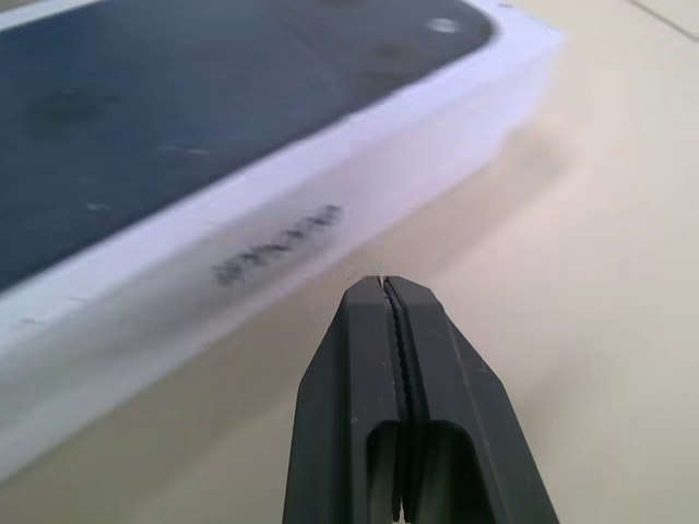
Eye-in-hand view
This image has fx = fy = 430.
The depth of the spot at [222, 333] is 11.6 centimeters.
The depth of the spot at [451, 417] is 5.8 centimeters.
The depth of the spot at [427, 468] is 6.0 centimeters.
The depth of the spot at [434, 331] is 7.1 centimeters.
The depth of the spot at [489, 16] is 12.4 centimeters.
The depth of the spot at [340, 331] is 7.3 centimeters.
